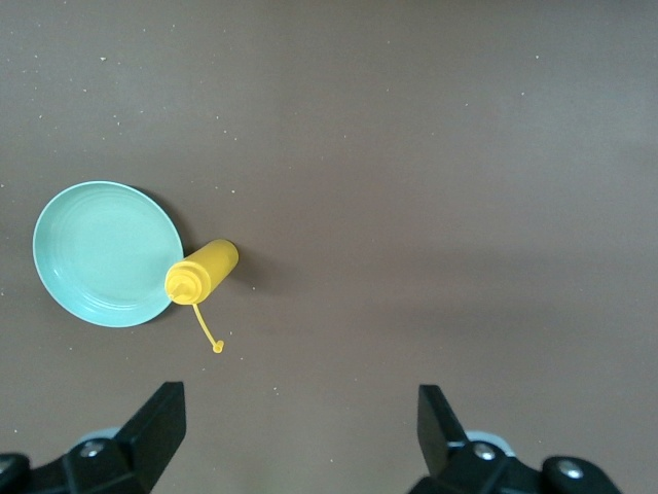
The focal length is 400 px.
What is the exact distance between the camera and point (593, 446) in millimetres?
615

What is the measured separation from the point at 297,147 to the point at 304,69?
96 mm

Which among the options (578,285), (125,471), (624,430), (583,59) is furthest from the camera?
(624,430)

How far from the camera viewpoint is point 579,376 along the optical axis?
590mm

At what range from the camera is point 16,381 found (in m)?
0.588

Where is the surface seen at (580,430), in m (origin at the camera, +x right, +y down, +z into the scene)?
(0.384, 0.281, 0.609)

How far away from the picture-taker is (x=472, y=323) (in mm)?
570

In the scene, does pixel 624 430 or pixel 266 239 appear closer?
pixel 266 239

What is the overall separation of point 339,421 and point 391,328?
0.168 m

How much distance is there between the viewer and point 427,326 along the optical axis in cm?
57.0

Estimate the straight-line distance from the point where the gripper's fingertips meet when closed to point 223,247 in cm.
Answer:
37.0

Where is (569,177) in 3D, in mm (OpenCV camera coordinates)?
(317, -95, 527)

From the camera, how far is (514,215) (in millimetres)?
538

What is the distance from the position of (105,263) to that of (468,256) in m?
0.500

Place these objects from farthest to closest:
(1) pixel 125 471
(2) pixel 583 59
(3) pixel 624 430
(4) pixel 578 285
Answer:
(3) pixel 624 430 → (4) pixel 578 285 → (2) pixel 583 59 → (1) pixel 125 471

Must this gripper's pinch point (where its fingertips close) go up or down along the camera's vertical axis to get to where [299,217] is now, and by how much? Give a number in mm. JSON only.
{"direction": "up", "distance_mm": 102}

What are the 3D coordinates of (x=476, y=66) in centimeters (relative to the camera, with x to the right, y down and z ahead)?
(18.2, -23.0, 49.7)

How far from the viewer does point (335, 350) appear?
1.891 ft

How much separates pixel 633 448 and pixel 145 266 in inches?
30.89

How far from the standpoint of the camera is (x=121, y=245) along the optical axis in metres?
0.538

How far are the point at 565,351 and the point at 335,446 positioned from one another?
1.225 ft

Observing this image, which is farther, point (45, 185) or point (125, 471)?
point (45, 185)

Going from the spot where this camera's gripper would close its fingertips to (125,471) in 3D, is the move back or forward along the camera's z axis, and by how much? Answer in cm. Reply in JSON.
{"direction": "back", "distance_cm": 6.6}

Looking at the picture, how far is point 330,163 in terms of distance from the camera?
1.711 ft

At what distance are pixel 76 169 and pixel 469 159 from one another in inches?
20.42

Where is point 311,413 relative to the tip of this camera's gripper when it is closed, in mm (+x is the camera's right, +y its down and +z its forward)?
(-21, 189, 436)

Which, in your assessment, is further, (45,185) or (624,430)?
(624,430)
